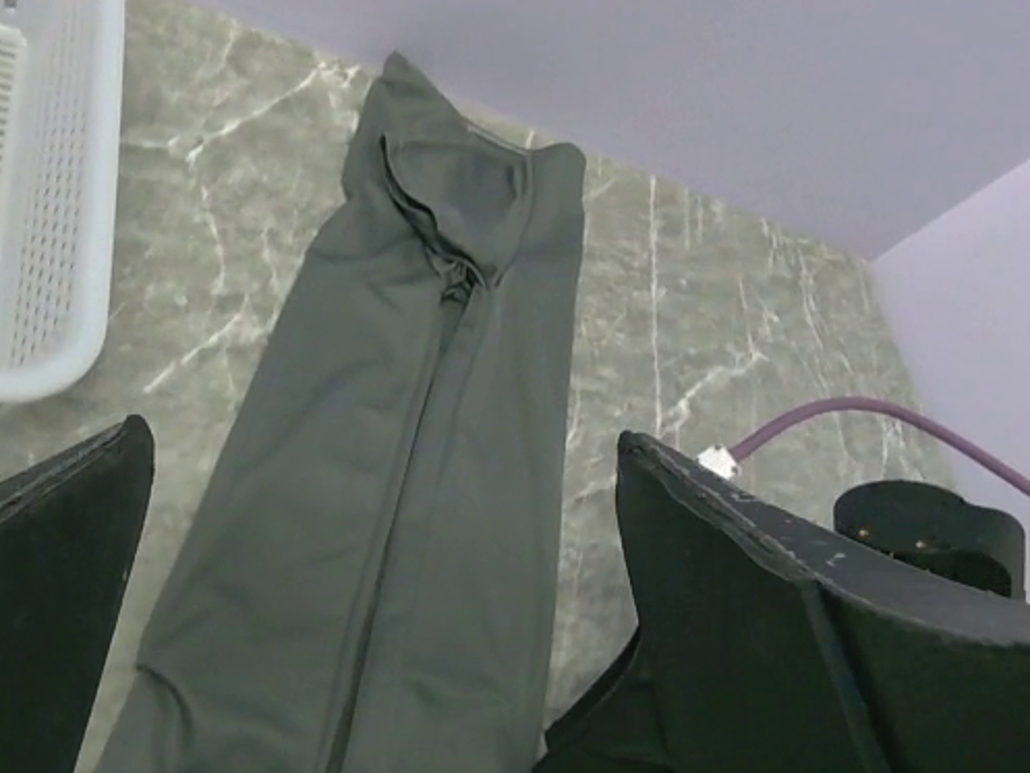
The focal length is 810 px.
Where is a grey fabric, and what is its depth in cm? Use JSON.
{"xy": [340, 686], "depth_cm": 42.1}
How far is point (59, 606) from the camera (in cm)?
11.1
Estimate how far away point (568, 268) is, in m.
0.677
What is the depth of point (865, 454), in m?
0.758
